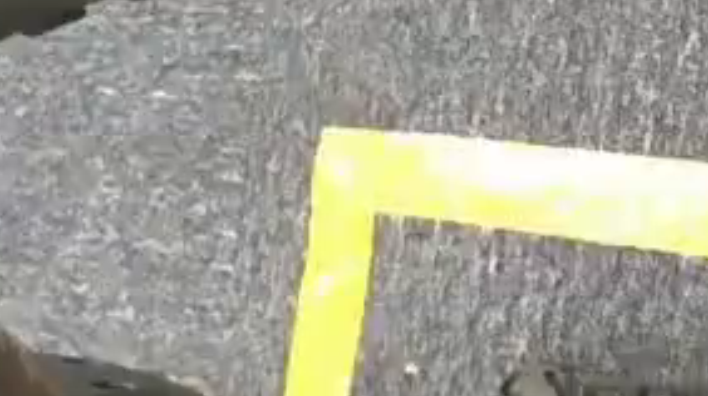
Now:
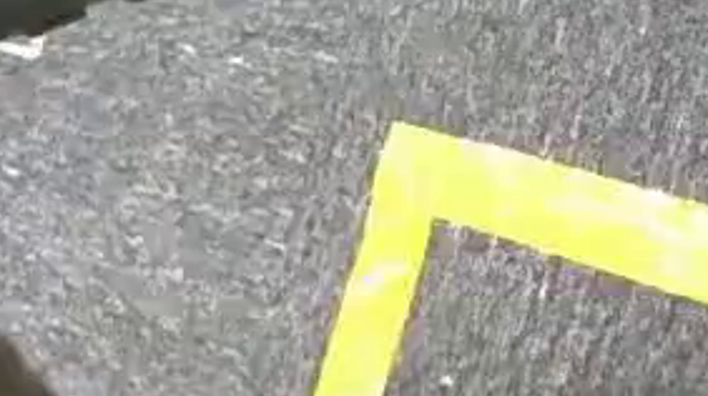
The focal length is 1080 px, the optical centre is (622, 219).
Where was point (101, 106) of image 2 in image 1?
[29, 161]
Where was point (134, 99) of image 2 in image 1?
[61, 148]
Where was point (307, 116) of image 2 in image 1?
[237, 136]
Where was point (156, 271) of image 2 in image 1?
[107, 315]
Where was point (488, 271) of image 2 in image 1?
[436, 256]
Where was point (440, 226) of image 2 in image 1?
[383, 220]
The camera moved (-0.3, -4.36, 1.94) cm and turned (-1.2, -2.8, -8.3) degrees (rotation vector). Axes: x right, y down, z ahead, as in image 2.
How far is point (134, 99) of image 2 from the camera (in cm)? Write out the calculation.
Match in image 1: (61, 148)
Lens distortion: small
Without the rotation = (61, 148) rotated by (1.2, 2.8, 8.3) degrees = (142, 52)
Parallax in y = 52 − 99 = -47 px
Pixels from centre = 52 − 219 = -167 px
Depth = (focal length × move down − pixels from centre × move ahead) / parallax = (1080 × (-4.36) − (-167) × 1.94) / (-47) = (-4708.8 − (-323.98)) / (-47) = -4384.82 / (-47) = 93.3 cm
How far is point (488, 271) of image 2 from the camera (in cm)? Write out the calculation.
Match in image 1: (436, 256)
Lens distortion: small
Without the rotation = (436, 256) rotated by (1.2, 2.8, 8.3) degrees = (488, 210)
Parallax in y = 210 − 271 = -61 px
Pixels from centre = 210 − 219 = -9 px
Depth = (focal length × move down − pixels from centre × move ahead) / parallax = (1080 × (-4.36) − (-9) × 1.94) / (-61) = (-4708.8 − (-17.46)) / (-61) = -4691.34 / (-61) = 76.9 cm
